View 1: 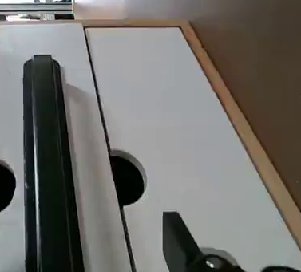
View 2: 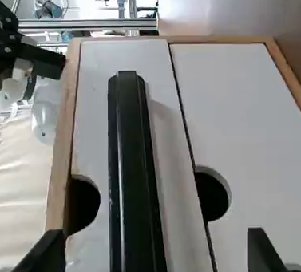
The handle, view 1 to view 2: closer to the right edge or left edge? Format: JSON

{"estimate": "right edge"}

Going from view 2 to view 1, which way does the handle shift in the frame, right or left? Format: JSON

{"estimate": "left"}

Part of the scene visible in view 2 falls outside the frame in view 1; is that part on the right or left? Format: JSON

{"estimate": "left"}

